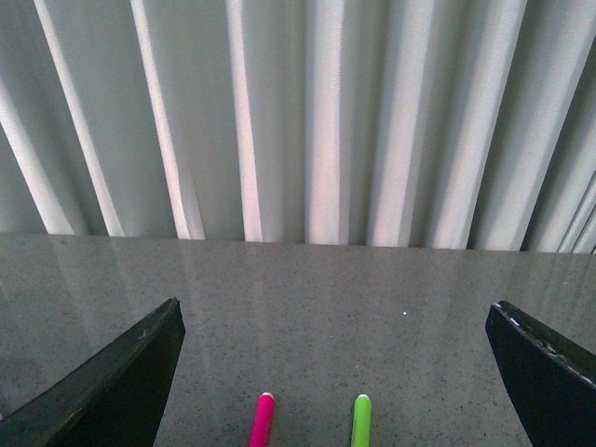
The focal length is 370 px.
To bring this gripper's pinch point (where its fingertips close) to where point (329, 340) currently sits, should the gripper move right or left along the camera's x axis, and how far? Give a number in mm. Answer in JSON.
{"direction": "right", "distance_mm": 30}

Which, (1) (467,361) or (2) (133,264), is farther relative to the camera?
(2) (133,264)

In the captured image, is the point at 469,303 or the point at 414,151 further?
the point at 414,151

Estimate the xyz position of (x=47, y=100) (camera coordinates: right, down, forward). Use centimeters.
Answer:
(-41.2, -21.0, 60.1)

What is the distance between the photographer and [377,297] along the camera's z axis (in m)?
0.531

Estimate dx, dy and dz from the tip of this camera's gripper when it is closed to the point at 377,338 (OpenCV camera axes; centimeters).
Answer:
(9.1, 11.5, 36.0)

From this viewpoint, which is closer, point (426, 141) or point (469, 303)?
point (469, 303)

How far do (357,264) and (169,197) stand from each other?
1.112ft

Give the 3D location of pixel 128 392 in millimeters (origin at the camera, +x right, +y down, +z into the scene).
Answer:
(-34, 33, 74)

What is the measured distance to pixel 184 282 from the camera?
56.6cm

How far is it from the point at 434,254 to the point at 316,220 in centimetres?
20.9

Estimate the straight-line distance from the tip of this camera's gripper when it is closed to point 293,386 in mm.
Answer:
332

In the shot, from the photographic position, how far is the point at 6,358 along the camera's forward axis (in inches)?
17.36

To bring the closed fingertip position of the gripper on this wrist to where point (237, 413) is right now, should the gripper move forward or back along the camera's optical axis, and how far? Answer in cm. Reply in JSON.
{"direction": "forward", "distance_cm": 26.9}

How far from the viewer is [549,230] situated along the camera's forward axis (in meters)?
0.615

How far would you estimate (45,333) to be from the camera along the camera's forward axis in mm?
475

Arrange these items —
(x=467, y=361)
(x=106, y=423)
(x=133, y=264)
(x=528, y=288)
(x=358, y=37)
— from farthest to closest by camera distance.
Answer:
(x=133, y=264) → (x=528, y=288) → (x=358, y=37) → (x=467, y=361) → (x=106, y=423)

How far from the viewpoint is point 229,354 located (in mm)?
441

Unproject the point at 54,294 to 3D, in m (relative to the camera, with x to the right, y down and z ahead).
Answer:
(-0.361, 0.099, 0.544)

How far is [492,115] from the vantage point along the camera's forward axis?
20.15 inches

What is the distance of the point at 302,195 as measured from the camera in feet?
2.192

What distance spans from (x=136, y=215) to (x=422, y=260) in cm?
51.5

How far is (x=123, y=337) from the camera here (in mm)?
81

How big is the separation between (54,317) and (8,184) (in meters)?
0.353

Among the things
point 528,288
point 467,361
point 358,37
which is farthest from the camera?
point 528,288

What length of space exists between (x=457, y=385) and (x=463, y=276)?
0.218 meters

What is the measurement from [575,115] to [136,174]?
2.289ft
